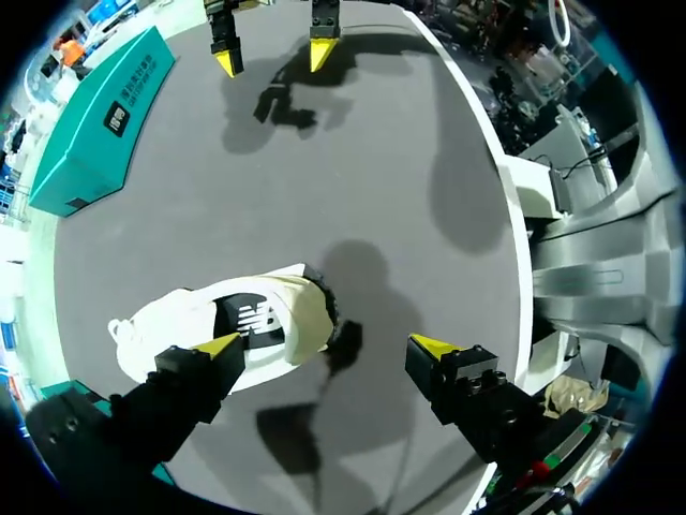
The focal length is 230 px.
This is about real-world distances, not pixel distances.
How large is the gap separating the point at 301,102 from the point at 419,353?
1.081 feet

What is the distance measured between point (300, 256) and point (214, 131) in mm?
227

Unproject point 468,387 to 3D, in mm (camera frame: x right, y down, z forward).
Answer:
(43, 43, 55)

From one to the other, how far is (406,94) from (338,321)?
0.347m

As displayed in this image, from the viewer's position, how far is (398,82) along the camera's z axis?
0.284m

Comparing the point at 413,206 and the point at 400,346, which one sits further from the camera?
the point at 413,206

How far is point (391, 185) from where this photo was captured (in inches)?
10.15

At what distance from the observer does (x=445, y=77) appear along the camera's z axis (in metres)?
0.297

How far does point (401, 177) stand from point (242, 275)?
0.720ft

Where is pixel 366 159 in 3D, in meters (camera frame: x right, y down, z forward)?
(0.037, -0.120, 0.260)

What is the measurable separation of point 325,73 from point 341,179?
0.208 meters

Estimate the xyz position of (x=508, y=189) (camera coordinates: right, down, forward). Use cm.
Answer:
(27.7, -10.8, 27.4)

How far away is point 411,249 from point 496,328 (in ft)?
0.568

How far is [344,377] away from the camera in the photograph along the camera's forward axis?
8.99 inches

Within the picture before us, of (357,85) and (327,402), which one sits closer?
(327,402)

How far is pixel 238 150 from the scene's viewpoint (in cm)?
25.4

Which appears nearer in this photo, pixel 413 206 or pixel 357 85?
pixel 413 206

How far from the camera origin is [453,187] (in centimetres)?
26.3

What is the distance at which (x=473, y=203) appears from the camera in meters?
0.263

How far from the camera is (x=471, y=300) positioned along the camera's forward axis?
24.6cm

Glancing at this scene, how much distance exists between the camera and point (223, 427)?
21.0 cm
